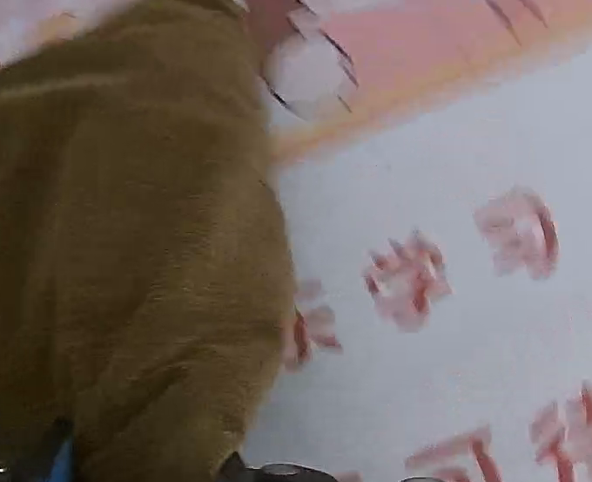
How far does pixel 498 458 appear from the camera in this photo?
16.0cm

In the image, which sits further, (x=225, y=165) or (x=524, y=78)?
(x=524, y=78)

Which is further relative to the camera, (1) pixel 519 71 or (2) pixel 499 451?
(1) pixel 519 71

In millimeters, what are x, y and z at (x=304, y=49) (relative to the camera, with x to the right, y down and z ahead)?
(6, -81, 271)

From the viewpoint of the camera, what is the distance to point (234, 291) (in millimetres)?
135

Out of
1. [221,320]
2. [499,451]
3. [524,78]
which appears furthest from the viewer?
[524,78]

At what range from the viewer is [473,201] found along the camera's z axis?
20.3cm

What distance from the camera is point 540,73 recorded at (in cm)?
21.9

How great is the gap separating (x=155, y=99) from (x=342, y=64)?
11.1cm

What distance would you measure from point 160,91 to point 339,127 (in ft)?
0.280

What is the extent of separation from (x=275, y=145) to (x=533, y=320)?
0.119 m

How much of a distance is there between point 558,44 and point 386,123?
2.94 inches

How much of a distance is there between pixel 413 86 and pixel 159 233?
0.134 metres

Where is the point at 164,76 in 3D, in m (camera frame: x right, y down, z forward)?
(-0.036, -0.047, 0.177)

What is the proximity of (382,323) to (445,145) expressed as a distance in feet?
0.220

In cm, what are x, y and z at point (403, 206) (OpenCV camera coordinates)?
(3.6, -1.1, 21.2)

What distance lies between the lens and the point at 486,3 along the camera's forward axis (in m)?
0.246

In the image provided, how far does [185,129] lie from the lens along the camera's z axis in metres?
0.166

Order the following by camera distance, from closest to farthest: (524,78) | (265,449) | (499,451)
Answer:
1. (499,451)
2. (265,449)
3. (524,78)

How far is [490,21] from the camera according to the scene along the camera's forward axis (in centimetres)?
24.1

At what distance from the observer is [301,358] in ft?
0.644

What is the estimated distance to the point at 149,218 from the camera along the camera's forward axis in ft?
0.473
